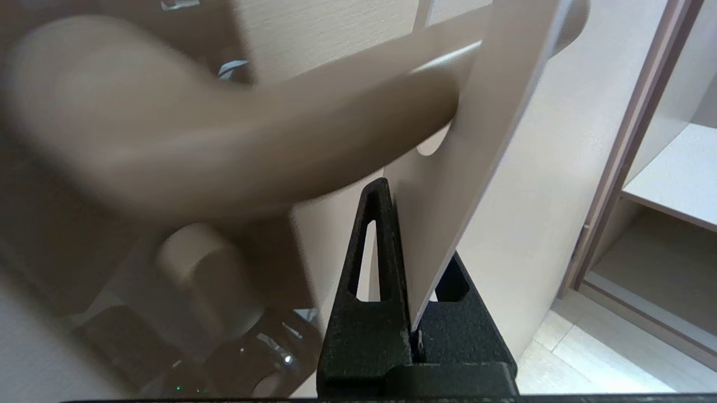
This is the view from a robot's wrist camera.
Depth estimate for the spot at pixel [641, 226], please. 1.114 m
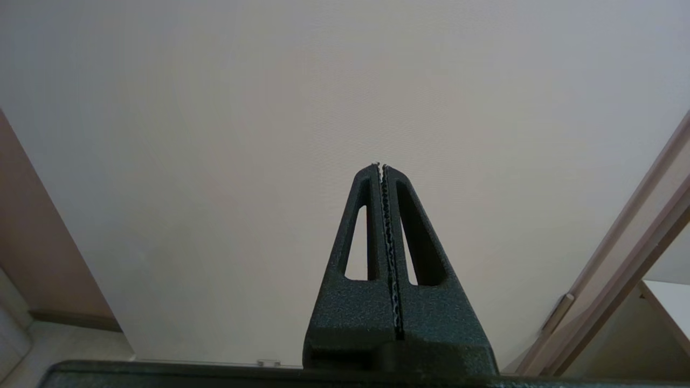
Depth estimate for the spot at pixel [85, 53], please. 0.423 m
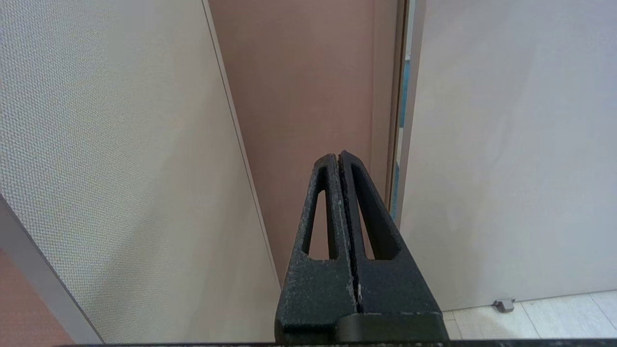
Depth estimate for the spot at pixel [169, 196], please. 0.327 m
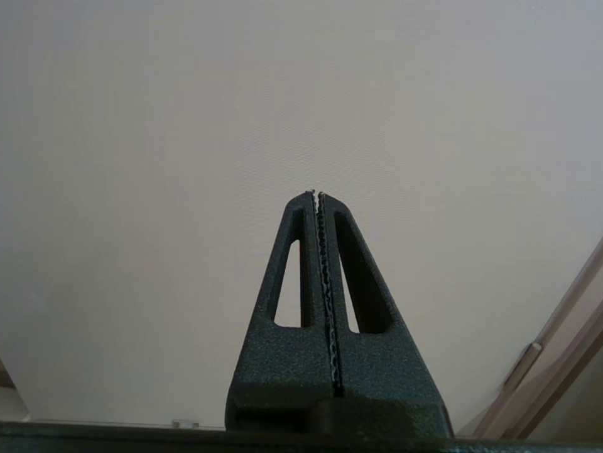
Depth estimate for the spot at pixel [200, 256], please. 0.554 m
